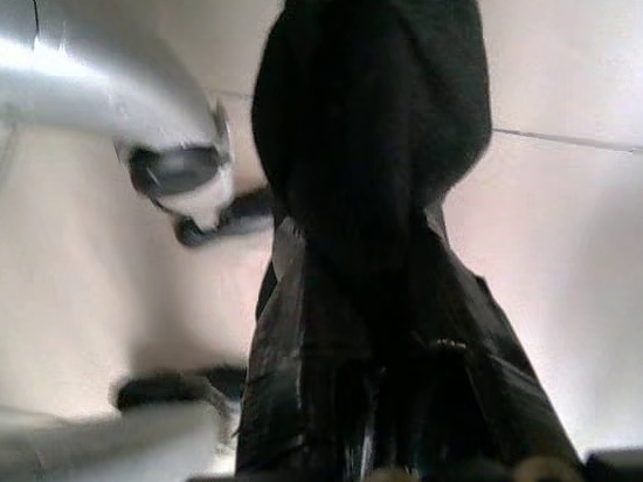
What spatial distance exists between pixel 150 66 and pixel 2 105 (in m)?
0.082

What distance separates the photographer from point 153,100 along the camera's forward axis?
0.963ft

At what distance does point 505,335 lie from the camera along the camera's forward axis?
67 millimetres

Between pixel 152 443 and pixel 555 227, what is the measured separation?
0.656m

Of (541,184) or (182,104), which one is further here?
(541,184)

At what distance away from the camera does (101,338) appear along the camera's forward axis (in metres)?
0.746

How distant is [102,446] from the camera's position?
251mm

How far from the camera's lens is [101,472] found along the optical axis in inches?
9.41

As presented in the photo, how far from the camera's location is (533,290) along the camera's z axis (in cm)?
70.5

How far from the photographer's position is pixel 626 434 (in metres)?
0.660

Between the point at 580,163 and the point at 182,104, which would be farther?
the point at 580,163

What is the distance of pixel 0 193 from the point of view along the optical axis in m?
0.815

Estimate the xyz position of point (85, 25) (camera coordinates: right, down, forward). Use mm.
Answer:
(-122, -111, 238)

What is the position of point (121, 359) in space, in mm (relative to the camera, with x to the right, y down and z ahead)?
(-319, 188, 736)

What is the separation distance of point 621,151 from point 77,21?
0.782 metres

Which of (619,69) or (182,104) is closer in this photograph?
(182,104)

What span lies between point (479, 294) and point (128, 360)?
76.7 centimetres

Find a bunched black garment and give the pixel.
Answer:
(368, 174)
